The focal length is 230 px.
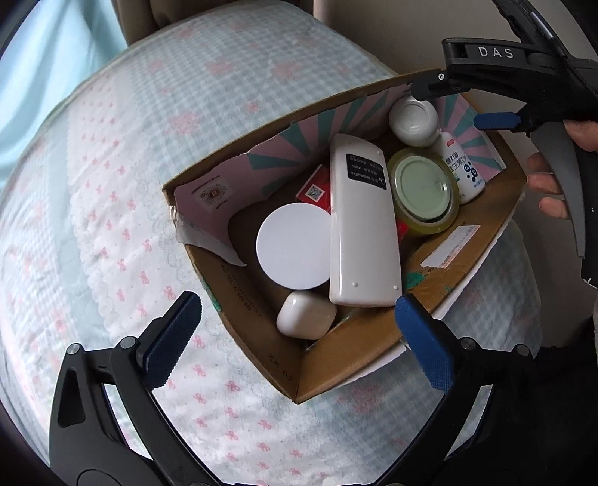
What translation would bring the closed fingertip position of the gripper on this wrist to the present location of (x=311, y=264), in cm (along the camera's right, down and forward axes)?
(0.9, -0.8, 4.3)

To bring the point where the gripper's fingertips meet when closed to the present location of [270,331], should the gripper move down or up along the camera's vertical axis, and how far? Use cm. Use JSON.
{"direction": "down", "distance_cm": 4.4}

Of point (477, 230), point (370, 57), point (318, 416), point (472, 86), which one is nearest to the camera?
point (472, 86)

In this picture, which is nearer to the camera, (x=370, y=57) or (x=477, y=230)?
(x=477, y=230)

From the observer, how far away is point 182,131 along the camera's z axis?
10.13 inches

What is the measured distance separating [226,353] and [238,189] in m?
0.17

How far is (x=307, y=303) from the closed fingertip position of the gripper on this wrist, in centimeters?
5.5

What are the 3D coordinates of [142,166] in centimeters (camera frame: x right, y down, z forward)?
(-20.7, -8.3, 24.4)

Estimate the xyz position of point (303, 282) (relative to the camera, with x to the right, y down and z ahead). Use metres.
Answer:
(0.003, 0.040, 0.170)

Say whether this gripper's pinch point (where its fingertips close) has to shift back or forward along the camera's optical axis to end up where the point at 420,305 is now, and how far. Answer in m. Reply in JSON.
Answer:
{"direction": "back", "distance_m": 0.039}

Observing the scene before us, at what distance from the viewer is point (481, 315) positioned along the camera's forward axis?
215 millimetres

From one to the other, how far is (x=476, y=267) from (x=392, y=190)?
108 mm

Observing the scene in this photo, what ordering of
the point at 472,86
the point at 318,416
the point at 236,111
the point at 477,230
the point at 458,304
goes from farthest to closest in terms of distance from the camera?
the point at 236,111
the point at 458,304
the point at 318,416
the point at 477,230
the point at 472,86

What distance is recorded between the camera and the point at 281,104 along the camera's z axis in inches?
10.74

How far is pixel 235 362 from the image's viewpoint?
0.675ft

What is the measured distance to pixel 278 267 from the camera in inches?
6.78

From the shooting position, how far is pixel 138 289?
0.21m

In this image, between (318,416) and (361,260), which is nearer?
(361,260)

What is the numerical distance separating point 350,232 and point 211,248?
10.2 cm

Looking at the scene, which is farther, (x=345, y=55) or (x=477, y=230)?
(x=345, y=55)

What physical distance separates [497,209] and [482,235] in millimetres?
47

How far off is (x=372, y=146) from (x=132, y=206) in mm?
288

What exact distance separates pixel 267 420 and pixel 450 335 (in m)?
0.23

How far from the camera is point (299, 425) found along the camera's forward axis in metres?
0.18

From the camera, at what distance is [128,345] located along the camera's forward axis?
0.06m

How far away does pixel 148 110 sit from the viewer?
0.872ft

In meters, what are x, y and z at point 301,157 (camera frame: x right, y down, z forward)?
(0.002, -0.069, 0.212)
